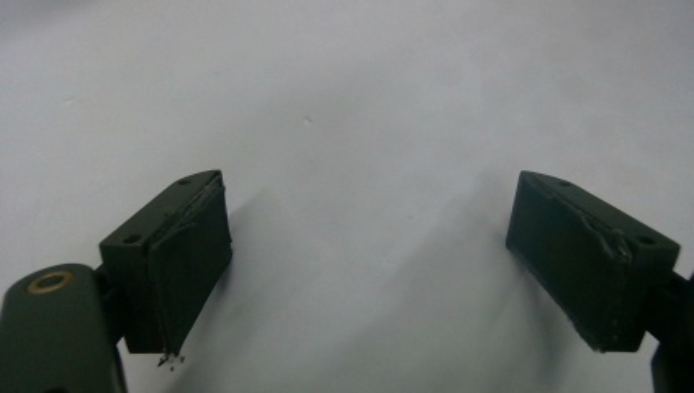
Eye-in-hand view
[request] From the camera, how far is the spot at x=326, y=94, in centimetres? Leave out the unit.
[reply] 12.5
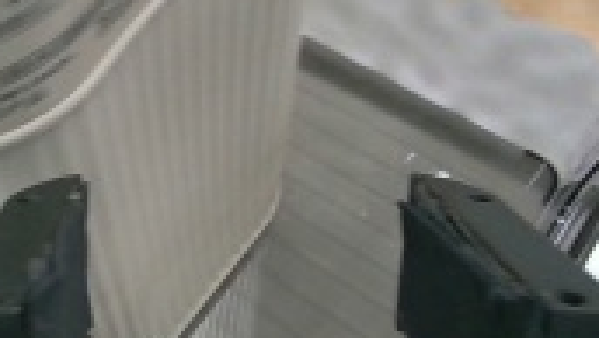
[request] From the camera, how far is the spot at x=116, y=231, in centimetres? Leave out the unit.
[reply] 13.0
